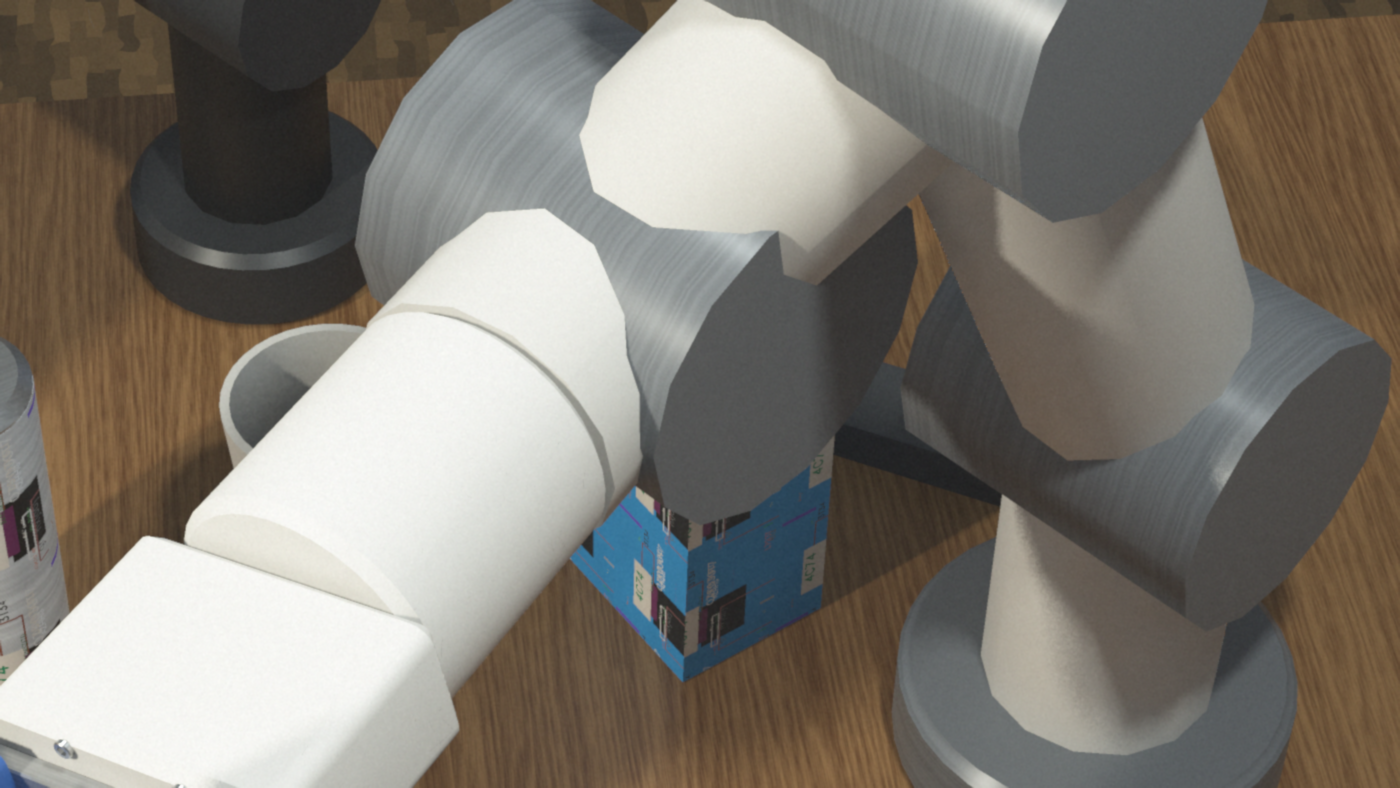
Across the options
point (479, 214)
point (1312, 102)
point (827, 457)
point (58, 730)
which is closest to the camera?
point (58, 730)

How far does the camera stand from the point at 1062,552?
1.03 m

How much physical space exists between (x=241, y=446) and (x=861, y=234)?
30.6 centimetres

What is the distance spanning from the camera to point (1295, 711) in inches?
43.43

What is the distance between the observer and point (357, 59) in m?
2.69

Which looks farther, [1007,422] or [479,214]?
[1007,422]

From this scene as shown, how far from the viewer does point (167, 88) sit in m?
2.66

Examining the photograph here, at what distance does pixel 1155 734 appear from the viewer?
1082mm

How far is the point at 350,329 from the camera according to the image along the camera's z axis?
111.4 cm

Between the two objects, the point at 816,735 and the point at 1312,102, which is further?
the point at 1312,102

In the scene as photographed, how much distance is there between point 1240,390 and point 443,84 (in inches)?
9.68

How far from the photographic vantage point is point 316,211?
124.8 cm

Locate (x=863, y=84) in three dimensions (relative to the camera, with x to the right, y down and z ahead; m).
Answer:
(0.037, -0.070, 0.784)

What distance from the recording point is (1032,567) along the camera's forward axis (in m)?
1.04

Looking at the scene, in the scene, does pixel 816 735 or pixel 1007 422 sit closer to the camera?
pixel 1007 422

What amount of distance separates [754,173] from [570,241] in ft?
0.17

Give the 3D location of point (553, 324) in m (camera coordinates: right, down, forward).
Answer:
(-0.035, -0.016, 0.824)

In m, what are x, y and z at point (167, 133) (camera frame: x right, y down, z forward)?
(-0.196, -0.096, 1.275)

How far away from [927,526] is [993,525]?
23 millimetres

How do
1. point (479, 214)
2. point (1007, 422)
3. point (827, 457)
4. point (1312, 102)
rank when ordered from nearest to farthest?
1. point (479, 214)
2. point (1007, 422)
3. point (827, 457)
4. point (1312, 102)

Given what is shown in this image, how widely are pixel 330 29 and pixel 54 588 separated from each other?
0.22 m

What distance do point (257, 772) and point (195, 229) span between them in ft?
1.71

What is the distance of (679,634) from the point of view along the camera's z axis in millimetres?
1130
